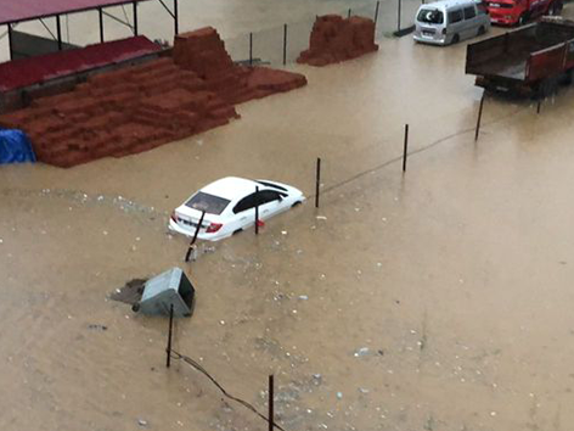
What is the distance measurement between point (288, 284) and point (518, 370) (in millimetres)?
4660

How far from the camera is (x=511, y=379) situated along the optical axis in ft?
50.4

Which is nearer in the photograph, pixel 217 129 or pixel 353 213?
pixel 353 213

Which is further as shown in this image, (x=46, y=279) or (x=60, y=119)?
(x=60, y=119)

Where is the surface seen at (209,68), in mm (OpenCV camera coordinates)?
(-2349, -4453, 29314)

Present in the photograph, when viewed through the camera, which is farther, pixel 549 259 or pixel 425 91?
pixel 425 91

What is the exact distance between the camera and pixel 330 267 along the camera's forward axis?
746 inches

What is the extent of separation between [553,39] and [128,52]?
583 inches

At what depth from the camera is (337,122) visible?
28.0 meters

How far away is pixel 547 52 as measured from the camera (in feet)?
97.7

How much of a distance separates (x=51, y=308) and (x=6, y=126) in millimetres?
9318

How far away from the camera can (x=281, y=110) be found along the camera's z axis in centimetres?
2893

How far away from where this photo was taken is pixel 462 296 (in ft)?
58.7

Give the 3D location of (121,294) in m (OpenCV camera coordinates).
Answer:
(-3.05, 1.44, 17.54)

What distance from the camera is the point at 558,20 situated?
111 ft

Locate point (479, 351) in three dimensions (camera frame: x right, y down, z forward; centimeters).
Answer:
(322, 226, 1613)

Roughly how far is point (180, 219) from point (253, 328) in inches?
165

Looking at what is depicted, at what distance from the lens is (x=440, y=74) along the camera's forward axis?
33.7 m

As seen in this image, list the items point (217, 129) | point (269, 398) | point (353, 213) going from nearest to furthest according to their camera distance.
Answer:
point (269, 398) → point (353, 213) → point (217, 129)

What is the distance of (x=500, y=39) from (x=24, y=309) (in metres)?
20.8

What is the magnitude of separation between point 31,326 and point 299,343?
4.61 m

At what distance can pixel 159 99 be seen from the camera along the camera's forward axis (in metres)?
26.7

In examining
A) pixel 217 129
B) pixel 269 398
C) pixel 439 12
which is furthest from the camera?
pixel 439 12
